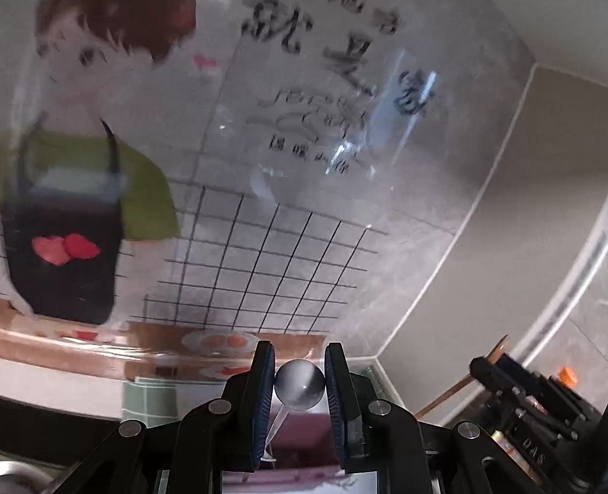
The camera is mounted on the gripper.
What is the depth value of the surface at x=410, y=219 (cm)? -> 39.3cm
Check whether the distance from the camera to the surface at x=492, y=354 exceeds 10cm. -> Yes
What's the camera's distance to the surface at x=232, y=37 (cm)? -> 21.0cm
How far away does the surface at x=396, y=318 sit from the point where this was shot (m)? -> 0.512m
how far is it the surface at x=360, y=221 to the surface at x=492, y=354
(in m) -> 0.221m
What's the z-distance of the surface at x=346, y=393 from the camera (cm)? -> 8.1cm
